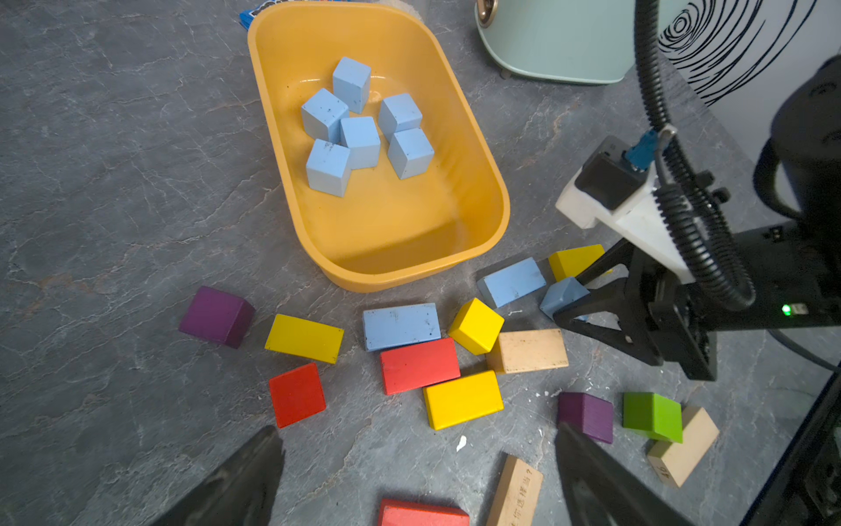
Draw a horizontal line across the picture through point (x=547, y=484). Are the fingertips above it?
yes
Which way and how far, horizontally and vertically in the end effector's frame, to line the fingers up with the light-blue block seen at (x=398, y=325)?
left 1.5 cm and down 5.7 cm
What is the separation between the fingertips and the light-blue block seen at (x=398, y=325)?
approximately 13.8 cm
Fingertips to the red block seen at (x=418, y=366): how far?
approximately 13.3 cm
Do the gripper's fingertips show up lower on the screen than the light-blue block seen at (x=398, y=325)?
yes
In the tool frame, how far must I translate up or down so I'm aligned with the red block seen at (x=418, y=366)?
down 7.9 cm
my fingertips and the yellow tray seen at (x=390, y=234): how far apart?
approximately 19.2 cm
